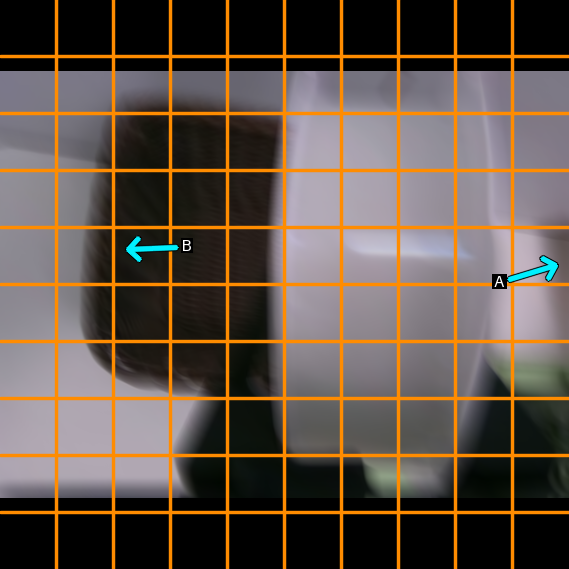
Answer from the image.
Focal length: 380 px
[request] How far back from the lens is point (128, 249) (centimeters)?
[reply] ~27 cm.
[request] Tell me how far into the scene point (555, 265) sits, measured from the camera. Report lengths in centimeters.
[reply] ~46 cm.
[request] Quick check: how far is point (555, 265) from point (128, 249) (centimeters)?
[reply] ~49 cm.
